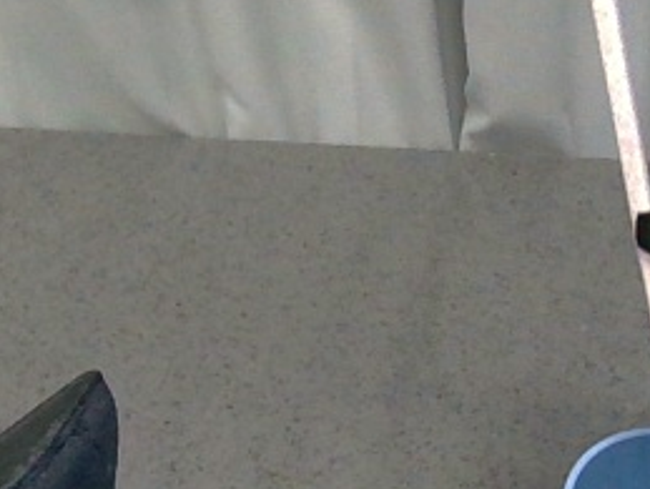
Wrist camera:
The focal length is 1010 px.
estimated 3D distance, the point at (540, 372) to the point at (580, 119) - 228 millimetres
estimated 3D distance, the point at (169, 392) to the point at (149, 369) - 20 millimetres
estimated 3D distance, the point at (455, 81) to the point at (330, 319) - 209 millimetres
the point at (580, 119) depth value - 669 millimetres
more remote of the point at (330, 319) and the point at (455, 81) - The point at (455, 81)
